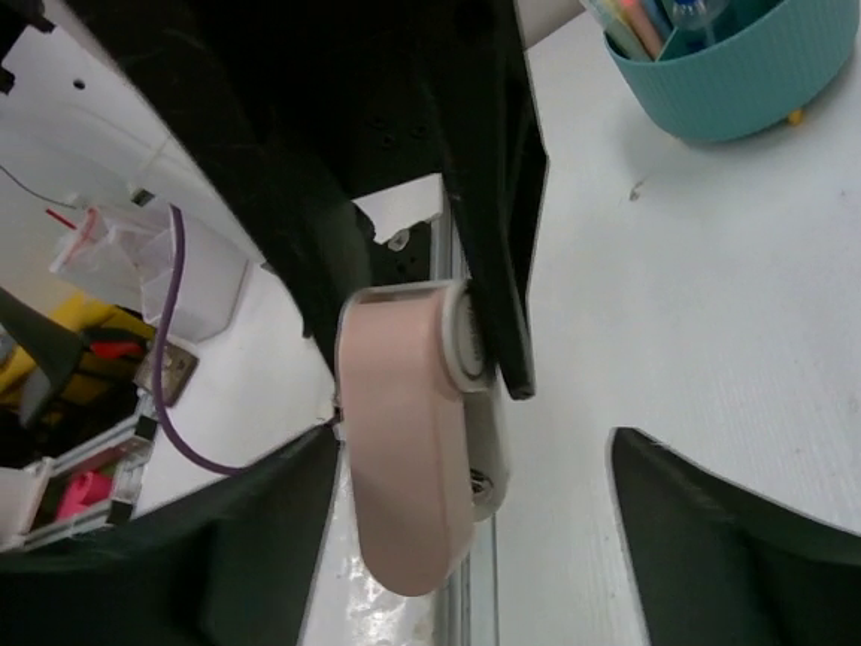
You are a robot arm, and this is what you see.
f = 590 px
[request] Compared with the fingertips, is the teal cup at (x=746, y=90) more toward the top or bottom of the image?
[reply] The teal cup at (x=746, y=90) is nearer the top of the image than the fingertips.
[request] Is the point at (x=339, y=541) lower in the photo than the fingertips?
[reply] Yes.
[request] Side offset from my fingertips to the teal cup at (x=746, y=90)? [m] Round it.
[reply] About 0.17 metres right, I think.
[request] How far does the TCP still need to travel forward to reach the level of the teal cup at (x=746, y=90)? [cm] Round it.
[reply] Estimated 28 centimetres.
